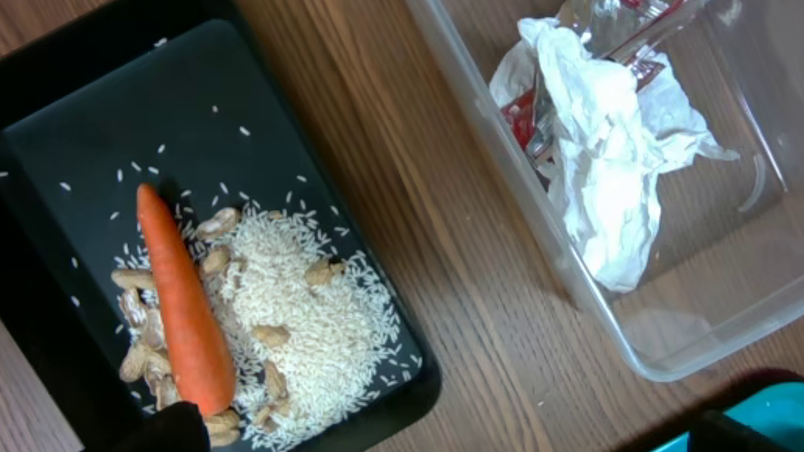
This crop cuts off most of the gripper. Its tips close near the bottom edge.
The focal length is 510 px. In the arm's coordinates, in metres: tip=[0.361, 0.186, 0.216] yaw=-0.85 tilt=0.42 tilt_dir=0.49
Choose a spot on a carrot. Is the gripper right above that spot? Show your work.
Carrot: pixel (200, 354)
Spot straight below the gripper: (412, 291)
Error right in the picture ~ -0.119 m
Error up in the picture ~ -0.031 m
Picture right, in the arm's axes = (cos(yaw), sin(yaw)) = (cos(-0.85), sin(-0.85)) = (0.660, -0.751)
Picture up, in the arm's axes = (-sin(yaw), cos(yaw)) = (0.751, 0.660)
Move = error right * picture right + error up * picture up = -0.119 * (0.660, -0.751) + (-0.031) * (0.751, 0.660) = (-0.102, 0.069) m
Target = tip + move = (0.361, 0.186) + (-0.102, 0.069) = (0.259, 0.255) m
Distance to move = sqrt((-0.102)**2 + 0.069**2) = 0.123 m
Lined up (within 0.02 m)? 0.123 >= 0.02, so no
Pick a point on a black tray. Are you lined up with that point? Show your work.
Black tray: pixel (102, 94)
Spot straight below the gripper: (412, 291)
Error right in the picture ~ -0.181 m
Error up in the picture ~ 0.117 m
Picture right, in the arm's axes = (cos(yaw), sin(yaw)) = (cos(-0.85), sin(-0.85)) = (0.660, -0.751)
Picture up, in the arm's axes = (-sin(yaw), cos(yaw)) = (0.751, 0.660)
Move = error right * picture right + error up * picture up = -0.181 * (0.660, -0.751) + 0.117 * (0.751, 0.660) = (-0.032, 0.213) m
Target = tip + move = (0.361, 0.186) + (-0.032, 0.213) = (0.329, 0.399) m
Distance to move = sqrt((-0.032)**2 + 0.213**2) = 0.215 m
Lined up (within 0.02 m)? 0.215 >= 0.02, so no
